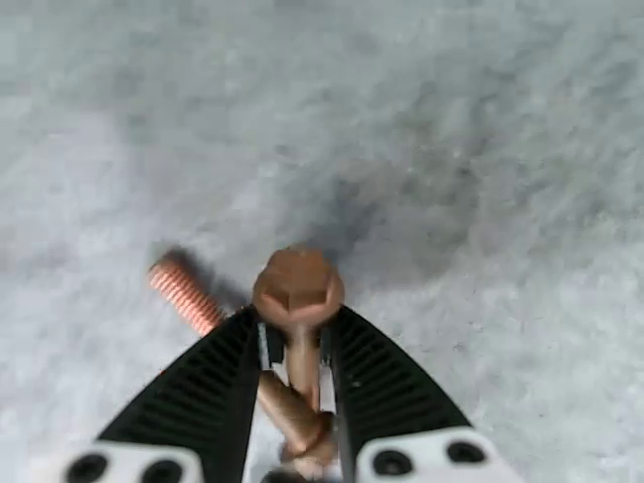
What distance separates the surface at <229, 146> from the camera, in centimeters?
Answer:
11.3 centimeters
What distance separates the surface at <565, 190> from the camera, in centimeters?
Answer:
12.1 centimeters
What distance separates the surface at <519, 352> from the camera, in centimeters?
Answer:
14.6 centimeters
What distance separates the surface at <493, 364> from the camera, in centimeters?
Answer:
14.9 centimeters
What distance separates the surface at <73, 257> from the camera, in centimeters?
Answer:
12.7 centimeters
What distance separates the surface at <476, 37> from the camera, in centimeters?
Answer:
10.3 centimeters
